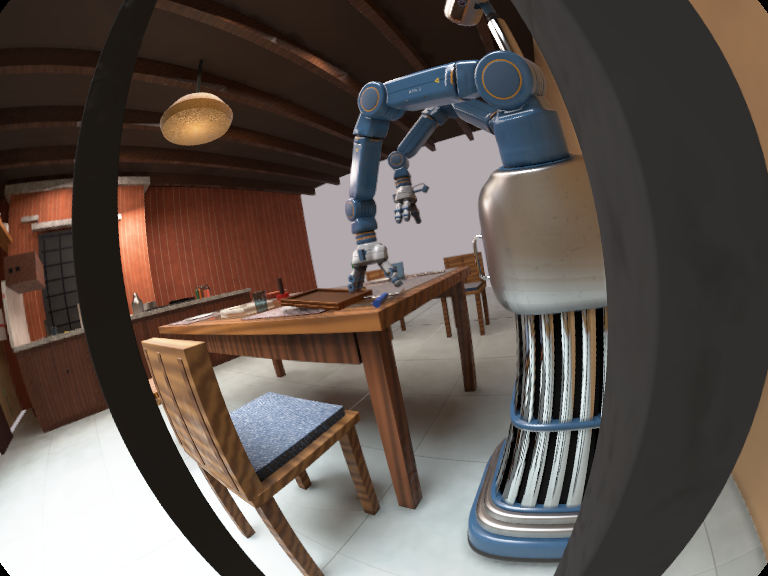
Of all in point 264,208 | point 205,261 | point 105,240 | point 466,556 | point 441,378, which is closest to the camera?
point 105,240

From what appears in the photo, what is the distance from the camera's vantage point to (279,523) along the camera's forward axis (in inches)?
19.70

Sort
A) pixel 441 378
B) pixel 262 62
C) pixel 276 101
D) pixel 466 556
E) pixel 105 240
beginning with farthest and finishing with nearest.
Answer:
1. pixel 276 101
2. pixel 262 62
3. pixel 441 378
4. pixel 466 556
5. pixel 105 240

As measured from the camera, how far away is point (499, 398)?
1.492 metres

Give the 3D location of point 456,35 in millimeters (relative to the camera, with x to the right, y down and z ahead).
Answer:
(809, -2816, 2218)

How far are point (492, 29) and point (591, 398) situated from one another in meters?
0.920

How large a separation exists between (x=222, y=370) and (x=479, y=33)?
4964 mm

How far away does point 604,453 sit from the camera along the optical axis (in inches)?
3.00

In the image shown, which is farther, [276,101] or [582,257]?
[276,101]

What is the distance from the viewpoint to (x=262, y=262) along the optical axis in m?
6.336

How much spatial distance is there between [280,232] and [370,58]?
5189 millimetres

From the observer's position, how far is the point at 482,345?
2.442 metres

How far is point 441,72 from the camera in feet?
1.456

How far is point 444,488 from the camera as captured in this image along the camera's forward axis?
908mm

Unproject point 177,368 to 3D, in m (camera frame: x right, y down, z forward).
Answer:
(-0.419, 0.163, 0.456)

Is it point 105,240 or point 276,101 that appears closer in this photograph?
point 105,240

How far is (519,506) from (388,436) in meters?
0.452

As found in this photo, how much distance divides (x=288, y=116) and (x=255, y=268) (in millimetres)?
3895

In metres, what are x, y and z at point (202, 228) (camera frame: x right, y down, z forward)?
(-3.762, -1.233, 4.987)

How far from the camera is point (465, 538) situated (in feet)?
2.095

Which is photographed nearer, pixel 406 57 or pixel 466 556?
pixel 466 556

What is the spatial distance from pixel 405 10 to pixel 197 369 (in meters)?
3.175

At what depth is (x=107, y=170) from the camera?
160 mm
